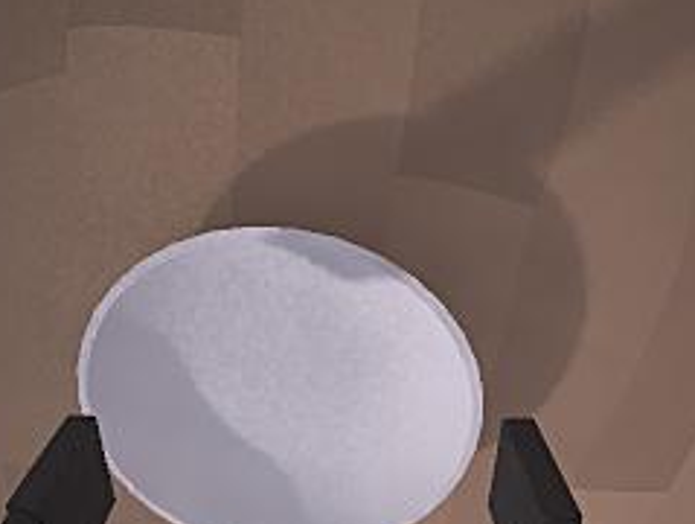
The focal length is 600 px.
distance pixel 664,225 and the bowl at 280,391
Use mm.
132
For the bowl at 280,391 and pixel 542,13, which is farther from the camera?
bowl at 280,391
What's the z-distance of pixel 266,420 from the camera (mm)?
194
